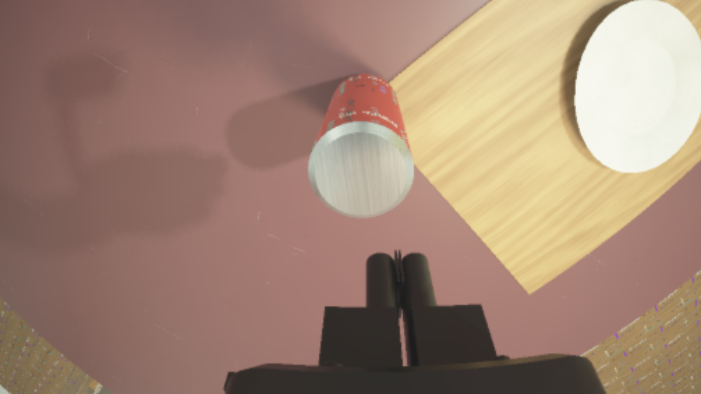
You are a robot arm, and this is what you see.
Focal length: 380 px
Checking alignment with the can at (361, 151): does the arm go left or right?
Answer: left
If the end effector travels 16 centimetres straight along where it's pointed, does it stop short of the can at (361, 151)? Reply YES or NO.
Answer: NO.
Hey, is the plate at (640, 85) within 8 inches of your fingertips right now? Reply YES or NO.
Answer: NO.
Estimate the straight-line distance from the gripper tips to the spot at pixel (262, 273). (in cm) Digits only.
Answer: 29.4
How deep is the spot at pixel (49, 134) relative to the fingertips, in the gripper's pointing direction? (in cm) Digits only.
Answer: 20.3
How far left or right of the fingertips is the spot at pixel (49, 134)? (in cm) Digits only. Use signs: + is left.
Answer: +36.0
